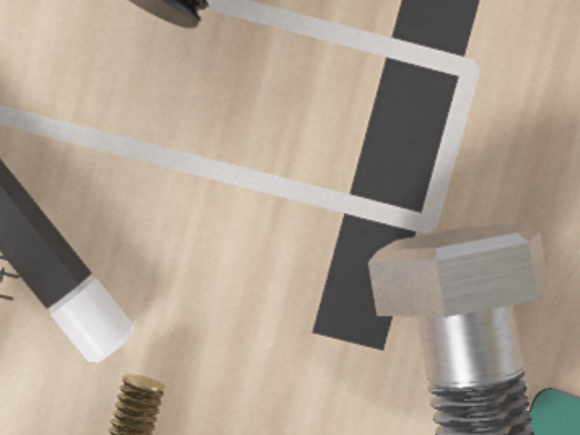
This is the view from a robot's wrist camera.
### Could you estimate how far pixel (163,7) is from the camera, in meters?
The depth is 0.151 m.

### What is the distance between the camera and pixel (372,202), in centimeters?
It's roughly 17.6 cm from the lens.

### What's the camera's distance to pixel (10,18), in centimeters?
Around 16.4 cm.

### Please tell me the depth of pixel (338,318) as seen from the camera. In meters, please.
Estimated at 0.176 m.

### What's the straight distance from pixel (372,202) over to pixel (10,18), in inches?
They're about 2.8 in apart.

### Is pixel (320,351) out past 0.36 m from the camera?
nope

